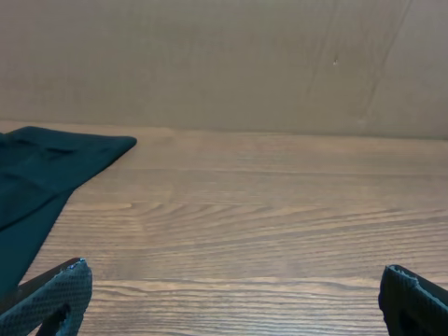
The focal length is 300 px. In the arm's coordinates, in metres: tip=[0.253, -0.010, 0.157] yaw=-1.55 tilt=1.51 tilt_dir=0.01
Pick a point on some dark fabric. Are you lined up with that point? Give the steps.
Dark fabric: pixel (11, 174)
Going straight down, the gripper lands: below the image
Offset right in the image ≈ -0.286 m
Offset up in the image ≈ 0.276 m
Image right, in the arm's axes = (cos(yaw), sin(yaw)) = (cos(-1.55), sin(-1.55)) = (0.021, -1.000)
Image up, in the arm's axes = (-sin(yaw), cos(yaw)) = (1.000, 0.021)
Move = offset right × image right + offset up × image up = -0.286 × (0.021, -1.000) + 0.276 × (1.000, 0.021) = (0.270, 0.292) m
Target = tip + move = (0.253, -0.010) + (0.270, 0.292) = (0.523, 0.282) m
Length of the move = √(0.270² + 0.292²) = 0.398 m
Lined up (within 0.02 m)? 0.398 ≥ 0.02, so no
